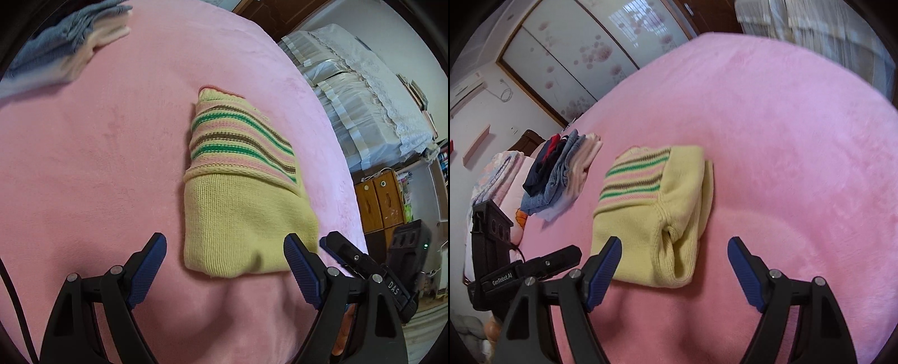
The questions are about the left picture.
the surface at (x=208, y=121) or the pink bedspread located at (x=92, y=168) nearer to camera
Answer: the pink bedspread located at (x=92, y=168)
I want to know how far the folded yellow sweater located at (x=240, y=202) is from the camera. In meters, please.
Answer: 0.150 m
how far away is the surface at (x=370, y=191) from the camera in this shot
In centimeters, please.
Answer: 81.6 cm
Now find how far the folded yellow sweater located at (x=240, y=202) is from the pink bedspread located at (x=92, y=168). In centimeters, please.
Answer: 14.6 cm
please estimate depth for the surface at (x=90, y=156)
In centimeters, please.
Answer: 13.1 cm
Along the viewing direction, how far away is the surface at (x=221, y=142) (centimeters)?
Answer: 16.3 cm
